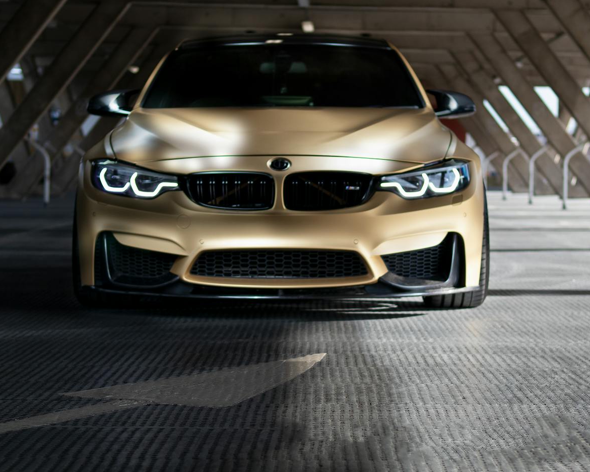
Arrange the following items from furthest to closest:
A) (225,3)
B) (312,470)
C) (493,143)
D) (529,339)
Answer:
(493,143)
(225,3)
(529,339)
(312,470)

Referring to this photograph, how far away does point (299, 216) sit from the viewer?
6.76 meters

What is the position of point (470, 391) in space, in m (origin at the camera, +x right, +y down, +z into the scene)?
(0.66, 0.58, 5.12)

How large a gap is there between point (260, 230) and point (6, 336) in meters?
1.35

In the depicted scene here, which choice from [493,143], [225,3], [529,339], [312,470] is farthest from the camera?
[493,143]

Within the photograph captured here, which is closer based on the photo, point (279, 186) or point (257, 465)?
point (257, 465)

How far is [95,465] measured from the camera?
383cm

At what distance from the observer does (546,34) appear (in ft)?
136

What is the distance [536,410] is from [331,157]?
2476 mm

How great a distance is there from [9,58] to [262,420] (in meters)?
20.1

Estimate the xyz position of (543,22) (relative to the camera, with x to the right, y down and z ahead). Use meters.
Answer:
(6.77, -5.82, 37.03)

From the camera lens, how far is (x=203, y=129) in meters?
7.12

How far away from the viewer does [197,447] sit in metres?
4.07

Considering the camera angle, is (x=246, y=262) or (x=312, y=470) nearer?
(x=312, y=470)

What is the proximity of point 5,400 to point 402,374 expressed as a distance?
161cm

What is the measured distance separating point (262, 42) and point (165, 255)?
7.18ft

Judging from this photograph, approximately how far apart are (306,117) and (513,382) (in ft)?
8.14

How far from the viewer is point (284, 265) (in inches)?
268

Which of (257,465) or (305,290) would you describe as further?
(305,290)

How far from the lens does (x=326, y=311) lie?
25.5 feet

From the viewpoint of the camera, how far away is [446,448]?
409cm

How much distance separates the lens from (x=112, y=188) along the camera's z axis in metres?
6.96

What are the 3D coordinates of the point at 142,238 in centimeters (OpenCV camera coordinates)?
(-77, 1, 682)
